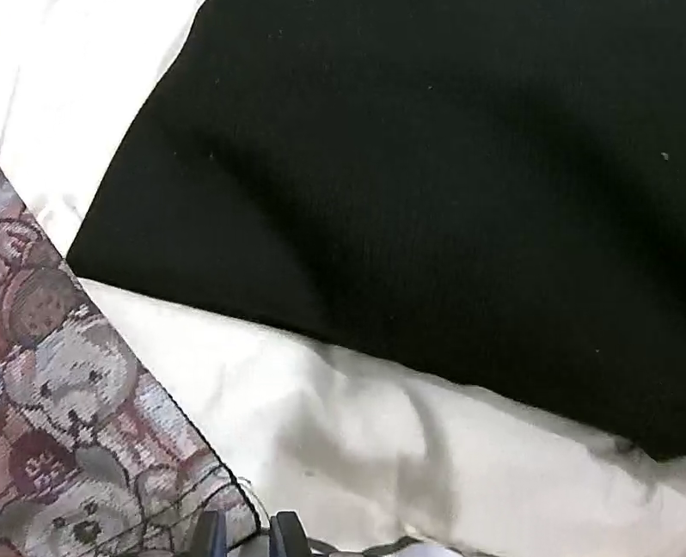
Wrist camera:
[request] Depth to pixel column 638, row 473, please. Use centimetres. Return JSON.
[reply] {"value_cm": 18.3}
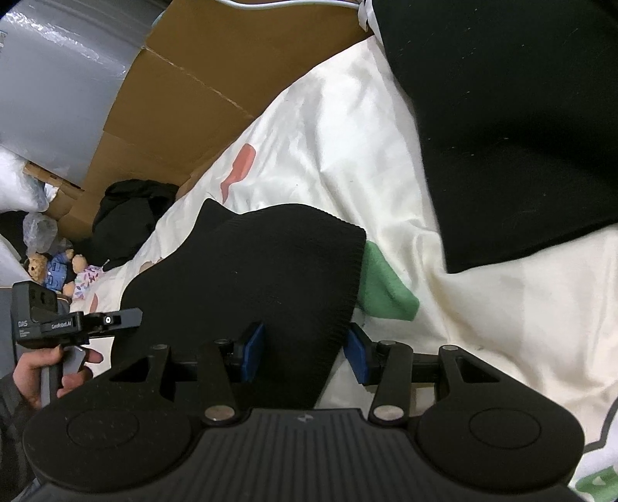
[request] Depth to pixel column 122, row 245, please. Use centimetres. Return JSON.
[reply] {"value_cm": 55.3}
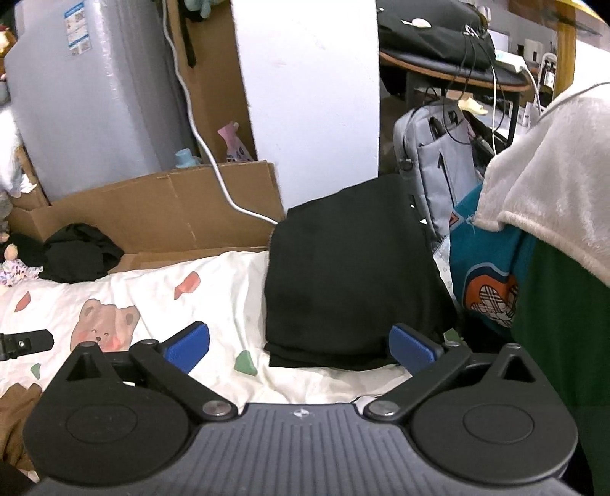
[request] Depth to pixel column 544, row 265, please. Use centimetres. Return JSON.
[reply] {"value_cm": 21.4}
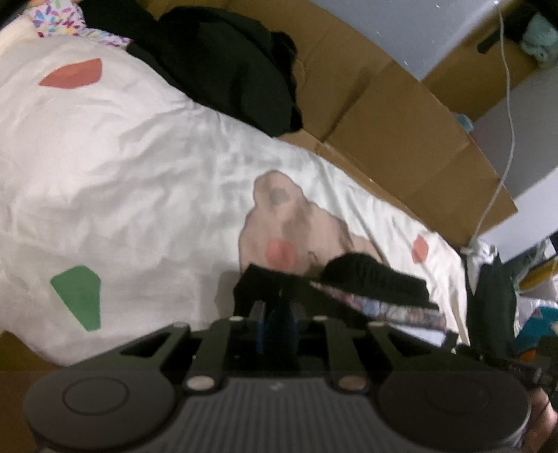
[request] Depth to pixel column 490, row 252, please. Use centimetres. Return JSON.
[reply] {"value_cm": 51.5}
